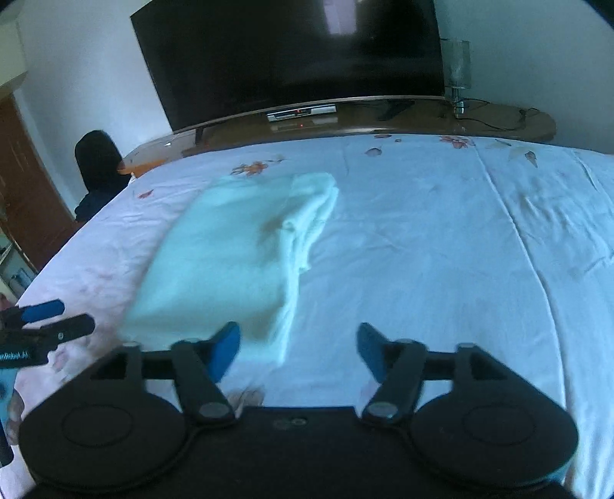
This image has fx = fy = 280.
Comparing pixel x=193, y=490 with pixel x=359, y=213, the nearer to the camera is pixel x=193, y=490.
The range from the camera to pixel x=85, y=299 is 325mm.
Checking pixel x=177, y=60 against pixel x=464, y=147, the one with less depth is pixel x=464, y=147.
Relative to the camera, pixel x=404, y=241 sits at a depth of 276mm.
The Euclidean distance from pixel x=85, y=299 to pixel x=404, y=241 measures 425mm.
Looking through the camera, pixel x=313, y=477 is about 39mm away.
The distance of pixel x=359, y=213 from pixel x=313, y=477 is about 309mm.
